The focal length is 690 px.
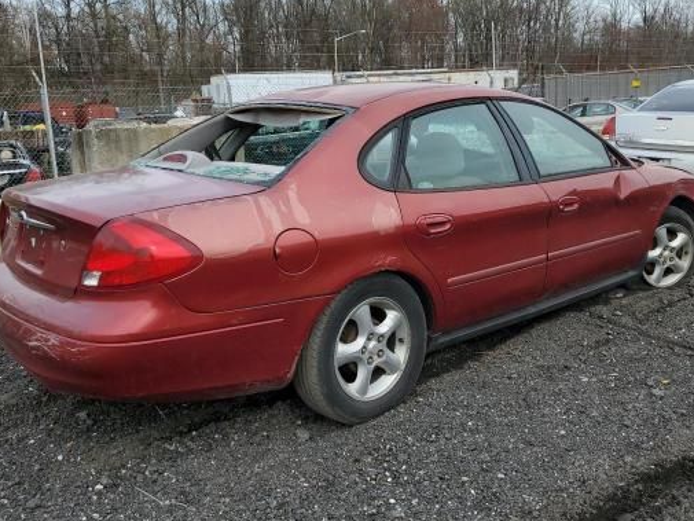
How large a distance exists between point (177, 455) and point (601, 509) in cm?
166

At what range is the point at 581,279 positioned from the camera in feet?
13.3

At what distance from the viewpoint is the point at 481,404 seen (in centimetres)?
328

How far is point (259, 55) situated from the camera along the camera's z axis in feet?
80.5

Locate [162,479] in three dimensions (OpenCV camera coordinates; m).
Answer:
(-0.72, 0.86, 2.73)

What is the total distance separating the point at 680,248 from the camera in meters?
4.84

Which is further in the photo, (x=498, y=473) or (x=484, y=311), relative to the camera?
(x=484, y=311)

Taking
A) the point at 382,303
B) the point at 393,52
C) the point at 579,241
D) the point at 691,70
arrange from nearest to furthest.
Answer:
the point at 382,303, the point at 579,241, the point at 691,70, the point at 393,52

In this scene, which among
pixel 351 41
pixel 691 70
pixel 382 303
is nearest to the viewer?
pixel 382 303

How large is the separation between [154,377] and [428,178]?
5.04 ft

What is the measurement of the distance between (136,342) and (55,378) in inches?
15.7

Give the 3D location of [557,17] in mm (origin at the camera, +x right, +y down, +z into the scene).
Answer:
(22190, -25674, 72053)

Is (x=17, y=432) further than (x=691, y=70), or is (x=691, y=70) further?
(x=691, y=70)

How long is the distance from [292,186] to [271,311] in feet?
1.70

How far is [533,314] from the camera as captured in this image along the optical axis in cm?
381

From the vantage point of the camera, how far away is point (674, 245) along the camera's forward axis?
15.7 ft

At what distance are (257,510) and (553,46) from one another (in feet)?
182

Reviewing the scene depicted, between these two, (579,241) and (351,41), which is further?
(351,41)

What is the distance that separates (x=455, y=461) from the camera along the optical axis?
2.82 m

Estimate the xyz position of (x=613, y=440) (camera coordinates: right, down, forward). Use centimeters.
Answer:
(114, 77, 296)

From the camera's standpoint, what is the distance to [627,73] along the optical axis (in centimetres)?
3762

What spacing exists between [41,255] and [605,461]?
244cm

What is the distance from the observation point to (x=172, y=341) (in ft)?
8.29
